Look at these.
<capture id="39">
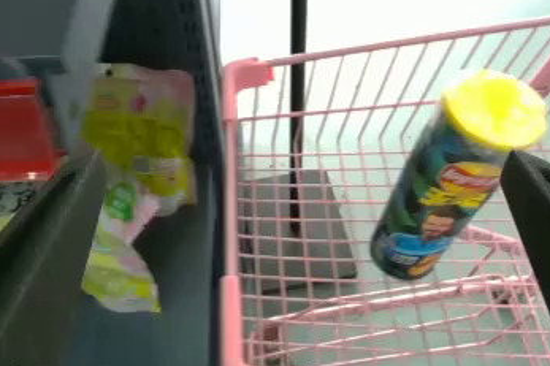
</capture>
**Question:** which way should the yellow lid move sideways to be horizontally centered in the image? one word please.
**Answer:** Left.

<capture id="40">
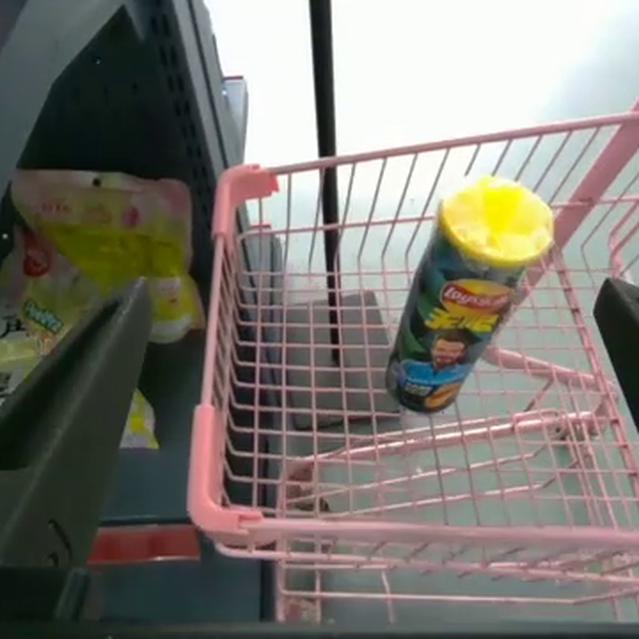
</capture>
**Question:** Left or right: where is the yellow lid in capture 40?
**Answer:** Right.

